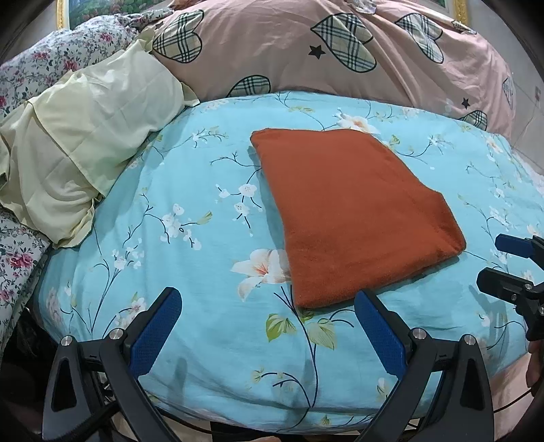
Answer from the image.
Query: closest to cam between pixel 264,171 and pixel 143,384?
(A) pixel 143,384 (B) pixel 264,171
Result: A
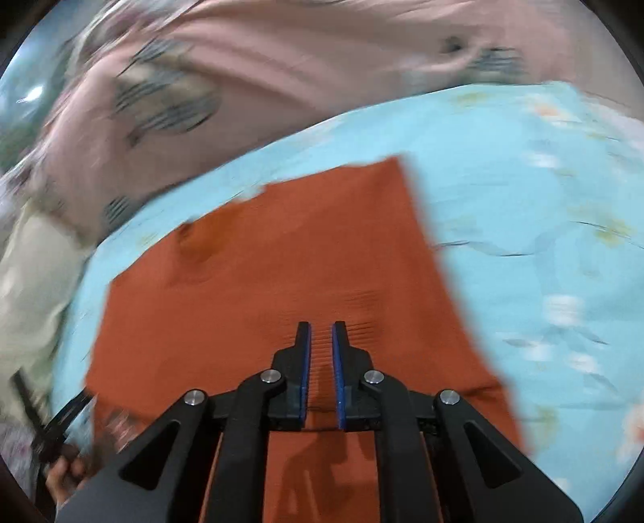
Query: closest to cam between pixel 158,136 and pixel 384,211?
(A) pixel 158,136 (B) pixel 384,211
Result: B
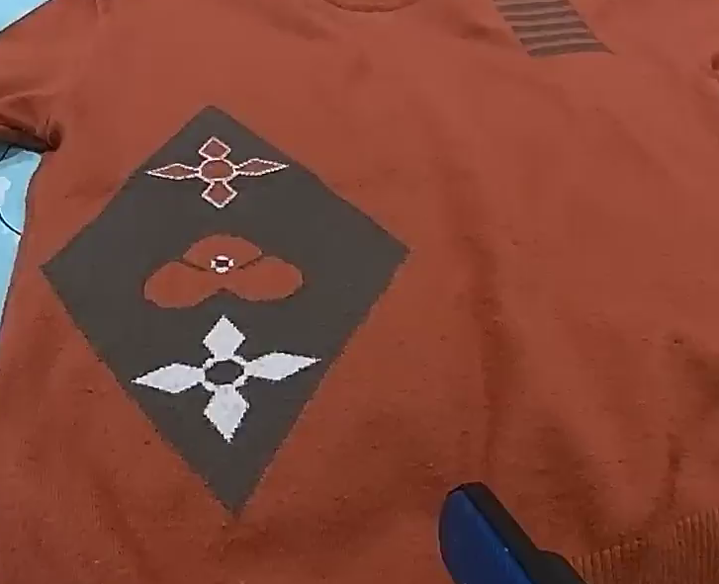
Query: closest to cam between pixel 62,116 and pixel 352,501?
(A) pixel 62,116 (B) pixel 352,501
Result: B
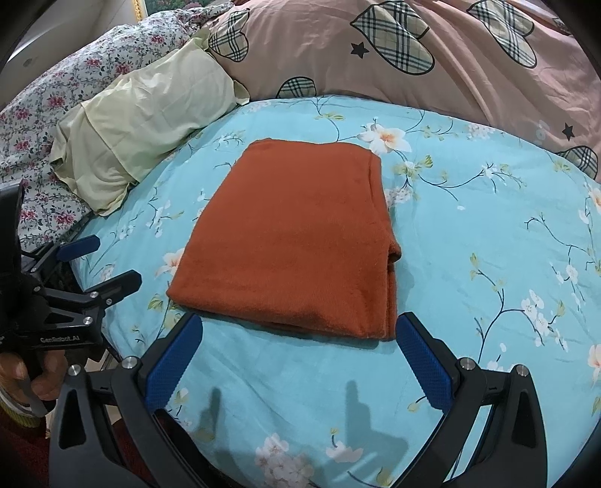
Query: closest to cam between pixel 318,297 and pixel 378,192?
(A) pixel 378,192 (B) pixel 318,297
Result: B
